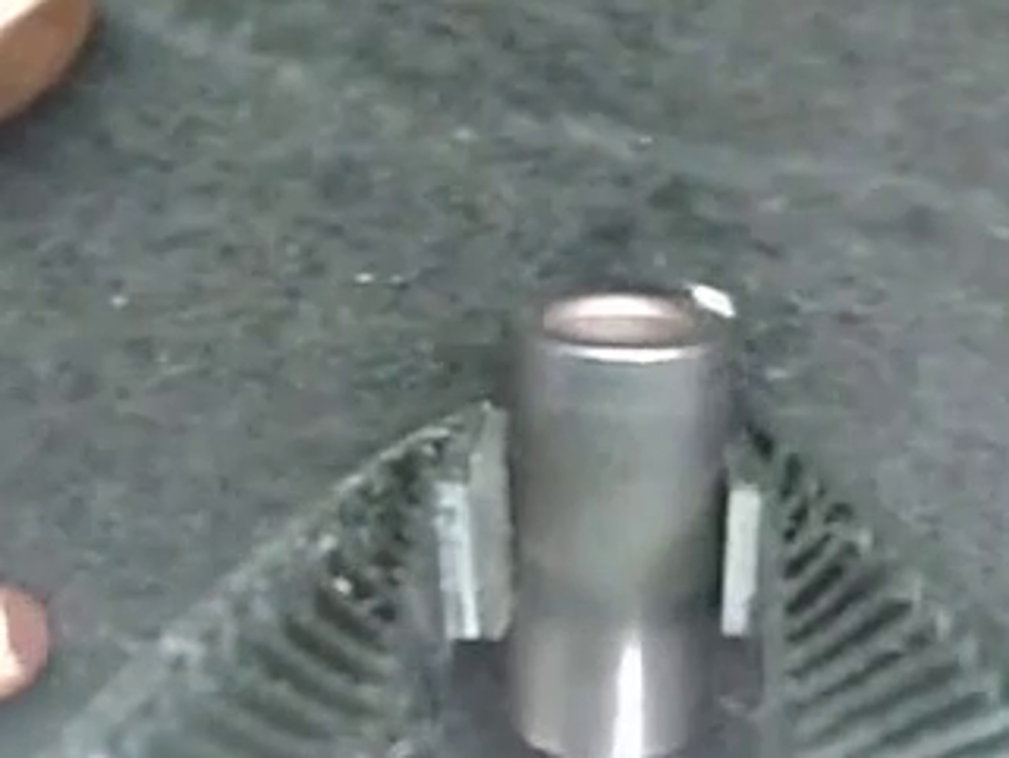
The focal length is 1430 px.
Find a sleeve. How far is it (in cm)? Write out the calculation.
Position in the image: (620, 397)
Opposite edges: (517, 528), (715, 528)
Size in the image = 715 - 517 = 198 px
Actual size ≈ 1.6 cm
Distance = focal length * actual size / size in the image = 1430 * 1.6 / 198 = 11.6 cm
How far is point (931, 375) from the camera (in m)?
0.129
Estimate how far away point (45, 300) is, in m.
0.135
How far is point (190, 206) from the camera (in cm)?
13.2
